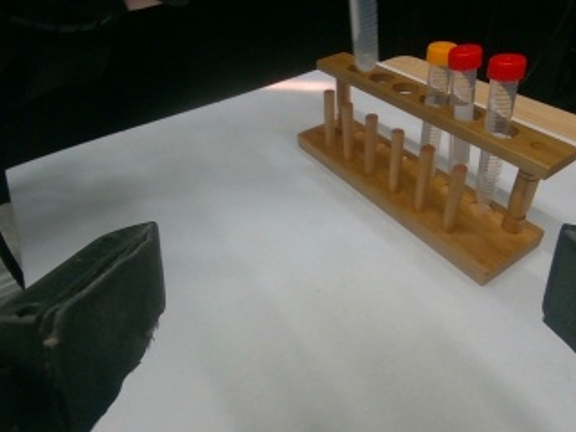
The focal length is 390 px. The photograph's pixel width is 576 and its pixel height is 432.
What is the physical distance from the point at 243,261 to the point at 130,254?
0.230 m

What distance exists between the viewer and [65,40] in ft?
0.976

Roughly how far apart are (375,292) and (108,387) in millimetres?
221

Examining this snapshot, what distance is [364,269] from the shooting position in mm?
287

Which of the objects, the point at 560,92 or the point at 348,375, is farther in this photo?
the point at 560,92

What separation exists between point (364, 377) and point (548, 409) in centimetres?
9.9

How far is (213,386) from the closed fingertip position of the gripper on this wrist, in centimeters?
16.4

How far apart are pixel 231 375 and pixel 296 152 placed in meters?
0.248

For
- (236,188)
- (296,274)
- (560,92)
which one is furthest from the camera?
(560,92)

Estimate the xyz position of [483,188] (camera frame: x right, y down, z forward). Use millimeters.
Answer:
(146, -21, 284)

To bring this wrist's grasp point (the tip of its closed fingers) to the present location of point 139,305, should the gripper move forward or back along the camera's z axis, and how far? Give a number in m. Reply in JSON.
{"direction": "back", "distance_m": 0.031}

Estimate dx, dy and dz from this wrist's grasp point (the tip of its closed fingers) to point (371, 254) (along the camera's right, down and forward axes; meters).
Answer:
(0.049, 0.023, 0.186)

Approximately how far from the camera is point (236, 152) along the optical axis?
430 mm

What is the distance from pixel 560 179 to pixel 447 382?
0.239 m

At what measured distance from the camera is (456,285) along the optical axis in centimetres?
26.7

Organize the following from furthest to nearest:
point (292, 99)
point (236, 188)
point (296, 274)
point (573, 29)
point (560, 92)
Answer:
point (560, 92) → point (573, 29) → point (292, 99) → point (236, 188) → point (296, 274)

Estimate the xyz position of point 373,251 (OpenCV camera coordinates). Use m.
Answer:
(0.067, 0.027, 0.300)

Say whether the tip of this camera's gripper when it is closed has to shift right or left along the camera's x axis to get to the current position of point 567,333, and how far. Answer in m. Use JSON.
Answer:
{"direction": "right", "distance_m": 0.042}

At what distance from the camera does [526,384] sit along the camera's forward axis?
8.31 inches

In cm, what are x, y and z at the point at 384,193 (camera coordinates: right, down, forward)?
(8.2, -1.9, 32.9)

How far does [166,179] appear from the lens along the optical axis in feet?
1.321

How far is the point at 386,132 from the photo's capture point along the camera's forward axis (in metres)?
0.425

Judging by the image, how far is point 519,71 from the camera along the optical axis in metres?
0.226

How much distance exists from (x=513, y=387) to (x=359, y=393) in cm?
8.7

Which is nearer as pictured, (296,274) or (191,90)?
(296,274)

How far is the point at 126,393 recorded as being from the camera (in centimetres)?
23.6

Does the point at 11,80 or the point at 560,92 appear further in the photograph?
the point at 560,92
